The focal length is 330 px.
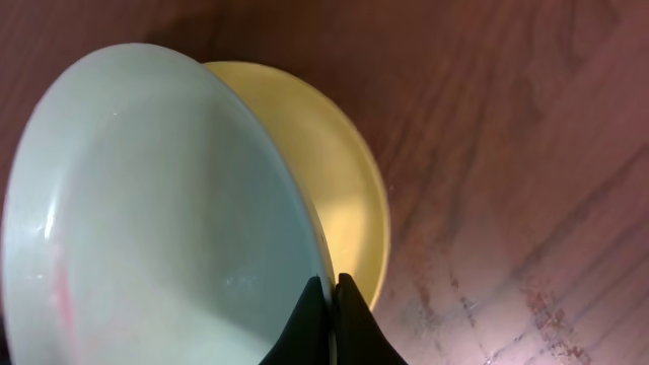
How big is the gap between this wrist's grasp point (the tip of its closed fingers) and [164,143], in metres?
0.09

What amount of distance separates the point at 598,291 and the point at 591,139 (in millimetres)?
78

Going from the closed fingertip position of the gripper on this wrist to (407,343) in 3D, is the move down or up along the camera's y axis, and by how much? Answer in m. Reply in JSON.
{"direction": "down", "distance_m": 0.052}

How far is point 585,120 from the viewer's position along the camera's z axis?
0.17 meters

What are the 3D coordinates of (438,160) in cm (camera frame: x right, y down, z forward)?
(6.4, -1.1, 18.0)

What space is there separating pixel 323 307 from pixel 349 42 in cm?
16.1

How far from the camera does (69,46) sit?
0.22 m

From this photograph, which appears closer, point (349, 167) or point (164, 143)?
point (164, 143)

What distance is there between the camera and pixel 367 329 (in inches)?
2.49

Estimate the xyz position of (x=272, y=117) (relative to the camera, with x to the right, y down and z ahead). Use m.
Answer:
(-0.027, -0.035, 0.181)

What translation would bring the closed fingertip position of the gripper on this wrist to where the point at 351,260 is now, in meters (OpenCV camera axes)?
(0.016, 0.007, 0.082)

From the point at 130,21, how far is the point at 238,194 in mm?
178

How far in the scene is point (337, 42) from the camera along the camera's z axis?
19.3 cm

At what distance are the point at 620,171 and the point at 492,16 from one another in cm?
10.5

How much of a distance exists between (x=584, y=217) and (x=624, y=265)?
0.03m

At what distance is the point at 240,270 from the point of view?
0.12 m

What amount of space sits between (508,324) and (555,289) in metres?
0.03

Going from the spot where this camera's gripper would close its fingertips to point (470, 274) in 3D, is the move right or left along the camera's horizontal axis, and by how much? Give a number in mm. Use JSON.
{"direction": "right", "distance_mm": 79}

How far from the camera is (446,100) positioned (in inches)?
7.15

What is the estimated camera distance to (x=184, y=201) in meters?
0.13

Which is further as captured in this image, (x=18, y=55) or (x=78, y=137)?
(x=18, y=55)

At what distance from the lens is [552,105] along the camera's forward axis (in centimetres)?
17.4

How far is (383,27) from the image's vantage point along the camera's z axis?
0.623 ft

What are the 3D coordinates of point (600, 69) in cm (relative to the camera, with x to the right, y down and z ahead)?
(14.7, -5.9, 17.2)

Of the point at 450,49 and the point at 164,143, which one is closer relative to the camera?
the point at 164,143
